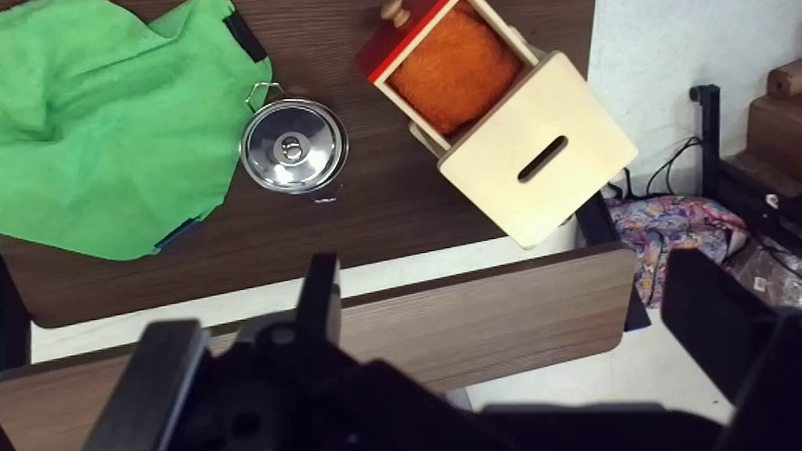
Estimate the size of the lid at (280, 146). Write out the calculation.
True size: about 9.9 cm
Edge pixels: (241, 146), (346, 146)
Size in the image = 346 - 241 = 105 px
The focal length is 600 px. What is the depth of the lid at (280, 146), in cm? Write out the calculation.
Depth = focal length * true size / size in the image = 600 * 9.9 / 105 = 56.6 cm
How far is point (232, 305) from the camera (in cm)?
110.8
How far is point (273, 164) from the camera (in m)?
0.586
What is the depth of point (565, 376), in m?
1.705
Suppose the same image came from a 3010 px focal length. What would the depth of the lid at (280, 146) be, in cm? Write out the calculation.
Depth = focal length * true size / size in the image = 3010 * 9.9 / 105 = 283.8 cm
